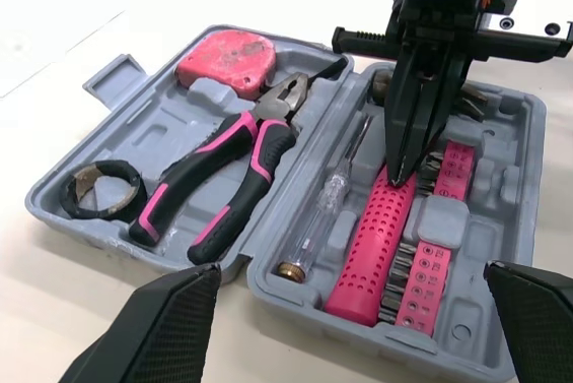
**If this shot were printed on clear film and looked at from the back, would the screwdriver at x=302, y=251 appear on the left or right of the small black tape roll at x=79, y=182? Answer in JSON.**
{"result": "left"}

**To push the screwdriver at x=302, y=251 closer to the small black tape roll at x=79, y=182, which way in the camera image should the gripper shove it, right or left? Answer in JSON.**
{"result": "left"}

